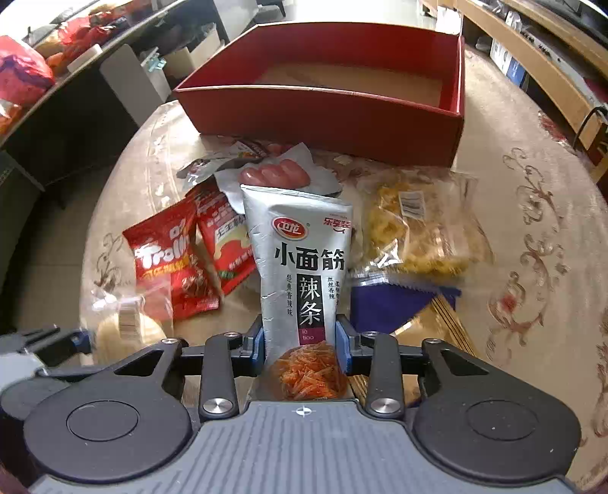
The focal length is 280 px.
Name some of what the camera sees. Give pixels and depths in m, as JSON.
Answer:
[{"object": "dark blue packet", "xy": [391, 300], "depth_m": 0.165}, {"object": "silver spicy-strip packet", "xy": [300, 261], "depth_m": 0.125}, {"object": "open red box", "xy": [341, 99], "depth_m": 0.181}, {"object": "sausage pack", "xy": [273, 174], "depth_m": 0.206}, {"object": "round table", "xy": [532, 235], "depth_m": 0.172}]

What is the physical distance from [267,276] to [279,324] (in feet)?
0.071

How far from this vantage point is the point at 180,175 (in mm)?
242

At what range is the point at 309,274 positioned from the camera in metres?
0.126

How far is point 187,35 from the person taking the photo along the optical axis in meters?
0.678

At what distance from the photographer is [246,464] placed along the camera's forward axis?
0.040m

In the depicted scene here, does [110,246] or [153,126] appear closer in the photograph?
[110,246]

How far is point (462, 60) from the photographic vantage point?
0.179 metres

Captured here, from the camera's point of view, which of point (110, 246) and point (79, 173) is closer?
point (110, 246)

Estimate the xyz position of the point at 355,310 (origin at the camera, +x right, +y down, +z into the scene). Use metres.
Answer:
(0.032, 0.033, 0.174)

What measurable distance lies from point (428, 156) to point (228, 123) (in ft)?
0.629

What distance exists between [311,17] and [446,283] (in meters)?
1.625

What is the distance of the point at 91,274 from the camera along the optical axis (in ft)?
0.794

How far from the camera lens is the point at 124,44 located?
1.196 feet

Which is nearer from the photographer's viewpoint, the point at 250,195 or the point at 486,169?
the point at 250,195

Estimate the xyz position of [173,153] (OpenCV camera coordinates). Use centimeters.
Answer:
(-15.1, -12.0, 28.8)

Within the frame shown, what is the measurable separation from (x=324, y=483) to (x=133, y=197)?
0.324 metres

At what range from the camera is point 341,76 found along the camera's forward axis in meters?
0.292
